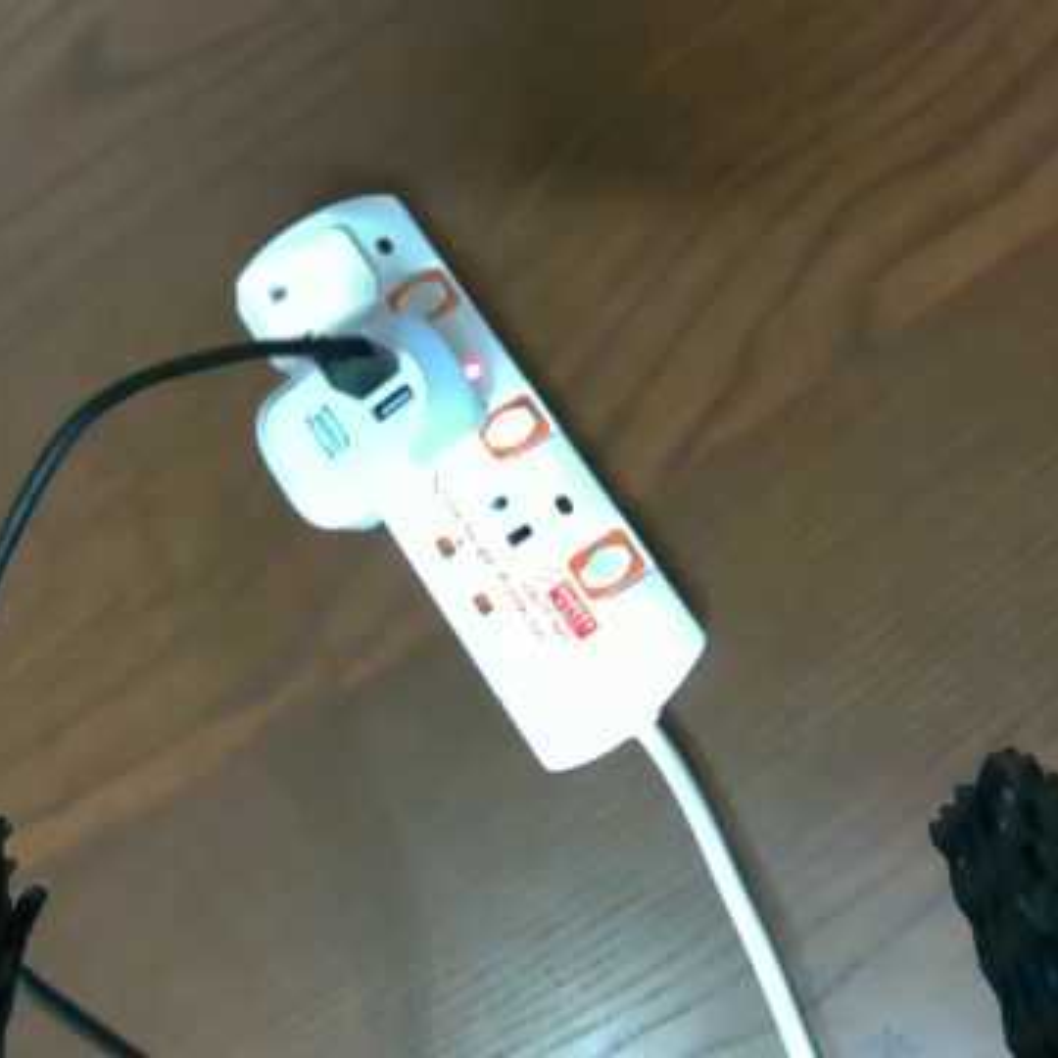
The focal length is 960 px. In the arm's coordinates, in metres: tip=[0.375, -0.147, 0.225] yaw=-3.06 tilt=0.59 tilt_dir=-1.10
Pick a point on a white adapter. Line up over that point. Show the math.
White adapter: pixel (427, 451)
Spot straight below the gripper: (614, 715)
Offset right in the picture ≈ -0.052 m
Offset up in the picture ≈ 0.078 m
Picture right, in the arm's axes = (cos(yaw), sin(yaw)) = (cos(-3.06), sin(-3.06)) = (-0.997, -0.082)
Picture up, in the arm's axes = (-sin(yaw), cos(yaw)) = (0.082, -0.997)
Move = offset right × picture right + offset up × picture up = -0.052 × (-0.997, -0.082) + 0.078 × (0.082, -0.997) = (0.058, -0.074) m
New position = tip + move = (0.375, -0.147) + (0.058, -0.074) = (0.433, -0.221) m
Distance to move = √(0.058² + (-0.074)²) = 0.094 m
Lined up already (within 0.02 m)? 0.094 ≥ 0.02, so no
